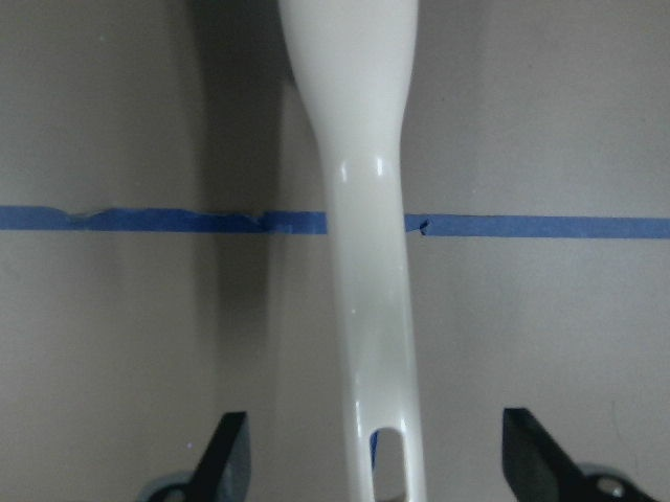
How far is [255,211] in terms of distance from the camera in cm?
20.0

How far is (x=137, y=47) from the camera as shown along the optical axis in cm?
17.4

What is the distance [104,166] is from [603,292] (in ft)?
0.741

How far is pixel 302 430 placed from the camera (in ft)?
0.795

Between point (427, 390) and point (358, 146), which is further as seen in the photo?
point (427, 390)

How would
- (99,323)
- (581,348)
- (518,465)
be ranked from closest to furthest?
(518,465) < (99,323) < (581,348)

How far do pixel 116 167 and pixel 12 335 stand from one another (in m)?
0.091

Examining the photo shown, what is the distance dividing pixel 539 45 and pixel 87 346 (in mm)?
226

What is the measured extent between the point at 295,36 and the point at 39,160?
117 mm

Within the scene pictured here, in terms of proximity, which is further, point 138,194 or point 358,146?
point 138,194

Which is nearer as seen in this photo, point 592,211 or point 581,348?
point 592,211

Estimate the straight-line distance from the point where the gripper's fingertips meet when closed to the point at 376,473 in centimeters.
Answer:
11.3

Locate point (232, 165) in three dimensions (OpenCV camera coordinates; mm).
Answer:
(-41, -35, 193)

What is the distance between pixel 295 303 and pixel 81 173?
101 mm

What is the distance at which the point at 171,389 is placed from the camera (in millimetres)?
227

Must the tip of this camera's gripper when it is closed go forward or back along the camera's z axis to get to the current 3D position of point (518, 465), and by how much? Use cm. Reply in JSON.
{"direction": "back", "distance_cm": 2.5}

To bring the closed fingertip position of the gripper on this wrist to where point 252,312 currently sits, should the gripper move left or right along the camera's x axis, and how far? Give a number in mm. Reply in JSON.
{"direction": "left", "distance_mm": 49}

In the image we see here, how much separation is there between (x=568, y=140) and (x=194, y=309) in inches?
6.87

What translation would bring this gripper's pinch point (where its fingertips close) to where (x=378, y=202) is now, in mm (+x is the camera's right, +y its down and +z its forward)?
(0, -73, -15)

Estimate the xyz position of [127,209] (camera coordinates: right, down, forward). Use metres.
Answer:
(-0.084, -0.017, 0.195)

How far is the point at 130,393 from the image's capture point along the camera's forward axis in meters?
0.225

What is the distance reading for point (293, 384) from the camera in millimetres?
232

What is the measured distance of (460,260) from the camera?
216mm

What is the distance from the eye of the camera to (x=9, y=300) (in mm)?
204

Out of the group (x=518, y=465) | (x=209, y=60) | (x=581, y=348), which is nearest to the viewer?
(x=518, y=465)

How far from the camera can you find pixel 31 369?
21.6cm

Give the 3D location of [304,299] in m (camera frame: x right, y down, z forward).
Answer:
(-0.014, 0.021, 0.216)
